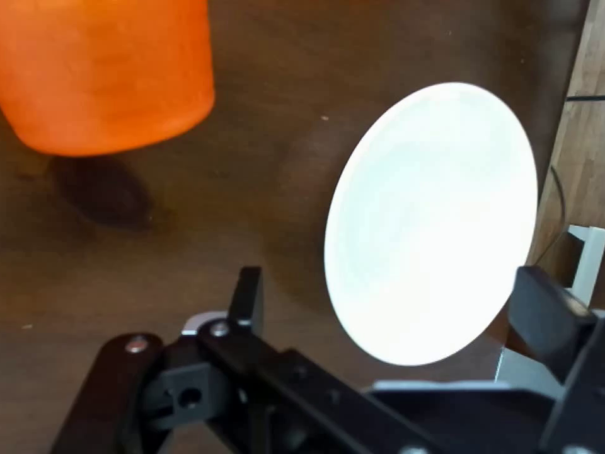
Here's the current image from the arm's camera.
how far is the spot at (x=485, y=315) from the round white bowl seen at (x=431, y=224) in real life About 7.5 centimetres.
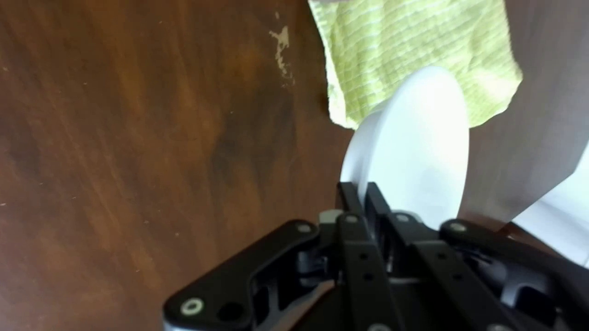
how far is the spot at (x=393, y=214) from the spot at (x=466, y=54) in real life About 28.8 centimetres.
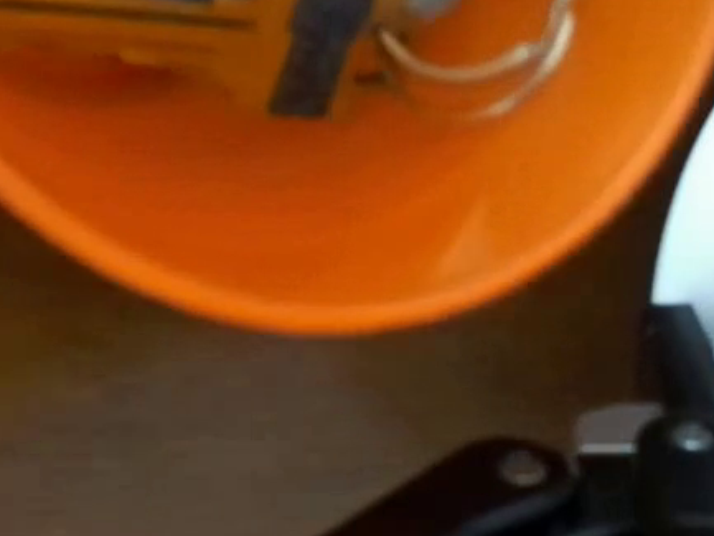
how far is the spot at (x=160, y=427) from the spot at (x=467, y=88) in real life About 8.1 centimetres.
